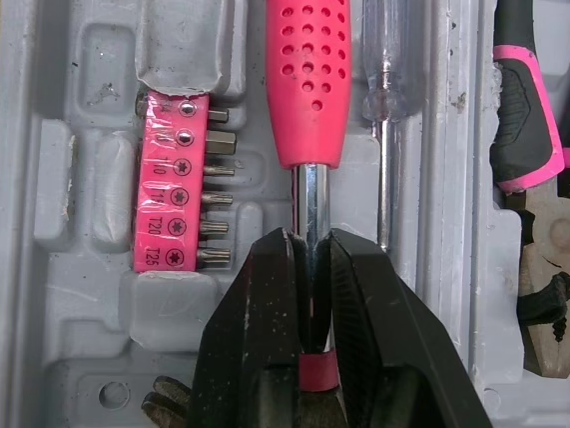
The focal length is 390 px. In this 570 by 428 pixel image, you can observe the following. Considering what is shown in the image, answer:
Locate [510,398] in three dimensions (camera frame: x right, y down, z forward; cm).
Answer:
(7.5, 6.2, 13.1)

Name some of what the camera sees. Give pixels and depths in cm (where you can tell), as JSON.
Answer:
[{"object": "pink-handled driver", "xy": [309, 68], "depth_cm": 9.6}, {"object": "bit strip", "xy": [174, 187], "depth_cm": 9.9}, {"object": "clear screwdriver", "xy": [388, 47]}]

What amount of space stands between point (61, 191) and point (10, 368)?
43mm

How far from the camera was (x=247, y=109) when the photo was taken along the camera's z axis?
0.111 m

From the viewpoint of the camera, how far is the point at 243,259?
0.348 ft

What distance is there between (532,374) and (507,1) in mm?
121

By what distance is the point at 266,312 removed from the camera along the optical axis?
0.064 meters

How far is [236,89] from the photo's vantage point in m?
0.104

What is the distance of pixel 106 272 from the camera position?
101mm

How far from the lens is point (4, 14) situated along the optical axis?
0.089 metres

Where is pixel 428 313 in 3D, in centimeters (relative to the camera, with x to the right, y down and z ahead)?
(2.5, 1.7, 6.8)

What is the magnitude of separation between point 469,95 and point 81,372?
13.3 cm

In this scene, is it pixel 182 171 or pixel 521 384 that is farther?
pixel 521 384

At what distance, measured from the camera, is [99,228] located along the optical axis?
0.314 feet

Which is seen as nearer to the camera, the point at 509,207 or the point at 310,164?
the point at 310,164

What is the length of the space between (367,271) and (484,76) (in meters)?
0.076

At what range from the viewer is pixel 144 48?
97mm
